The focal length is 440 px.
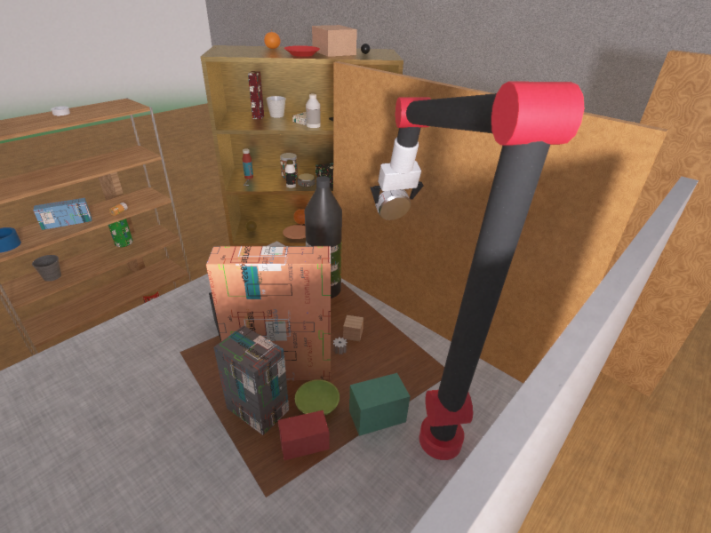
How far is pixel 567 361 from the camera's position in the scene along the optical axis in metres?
0.303

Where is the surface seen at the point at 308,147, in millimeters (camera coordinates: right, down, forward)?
(-235, -603, 2197)

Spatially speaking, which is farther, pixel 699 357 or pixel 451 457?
pixel 699 357

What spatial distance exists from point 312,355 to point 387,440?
0.210 meters

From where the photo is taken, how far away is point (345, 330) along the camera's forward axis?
98.4 centimetres

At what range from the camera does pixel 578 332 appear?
12.90 inches

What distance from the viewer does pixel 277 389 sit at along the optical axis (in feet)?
2.541

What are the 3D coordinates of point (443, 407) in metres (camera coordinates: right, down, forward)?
(0.143, 0.228, 0.706)

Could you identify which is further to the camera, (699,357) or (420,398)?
(699,357)

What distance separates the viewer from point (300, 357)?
859 millimetres

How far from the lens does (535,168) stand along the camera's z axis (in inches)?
17.35

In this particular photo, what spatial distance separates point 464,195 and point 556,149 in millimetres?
257

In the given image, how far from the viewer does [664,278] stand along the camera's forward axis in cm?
160.7

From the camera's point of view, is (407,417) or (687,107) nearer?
(407,417)

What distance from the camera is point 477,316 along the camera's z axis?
0.571m

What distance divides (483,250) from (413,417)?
44.4 cm

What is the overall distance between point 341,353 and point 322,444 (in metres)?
0.236
